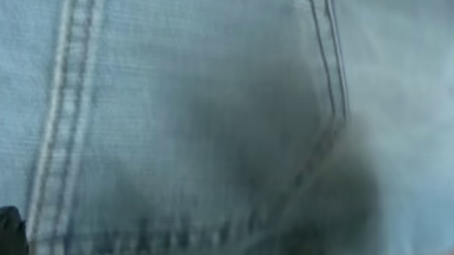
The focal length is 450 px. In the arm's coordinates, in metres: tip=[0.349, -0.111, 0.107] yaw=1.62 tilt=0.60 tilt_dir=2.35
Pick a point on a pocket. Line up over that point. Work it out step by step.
Pocket: pixel (195, 113)
Spot straight below the gripper: (137, 141)
Offset right in the image ≈ 0.024 m
Offset up in the image ≈ 0.010 m
Image right, in the arm's axes = (cos(yaw), sin(yaw)) = (cos(1.62), sin(1.62)) = (-0.049, 0.999)
Image up, in the arm's axes = (-sin(yaw), cos(yaw)) = (-0.999, -0.049)
Move = offset right × image right + offset up × image up = 0.024 × (-0.049, 0.999) + 0.010 × (-0.999, -0.049) = (-0.011, 0.023) m
New position = tip + move = (0.349, -0.111) + (-0.011, 0.023) = (0.338, -0.088) m
Length of the move = √((-0.011)² + 0.023²) = 0.025 m
Lined up before the move (within 0.02 m)? 0.025 ≥ 0.02, so no
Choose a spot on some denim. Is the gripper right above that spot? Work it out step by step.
Denim: pixel (238, 42)
Spot straight below the gripper: (137, 141)
Offset right in the image ≈ 0.042 m
Offset up in the image ≈ 0.039 m
Image right, in the arm's axes = (cos(yaw), sin(yaw)) = (cos(1.62), sin(1.62)) = (-0.049, 0.999)
Image up, in the arm's axes = (-sin(yaw), cos(yaw)) = (-0.999, -0.049)
Move = offset right × image right + offset up × image up = 0.042 × (-0.049, 0.999) + 0.039 × (-0.999, -0.049) = (-0.041, 0.040) m
New position = tip + move = (0.349, -0.111) + (-0.041, 0.040) = (0.308, -0.071) m
Length of the move = √((-0.041)² + 0.040²) = 0.057 m
Lined up (within 0.02 m)? 0.057 ≥ 0.02, so no
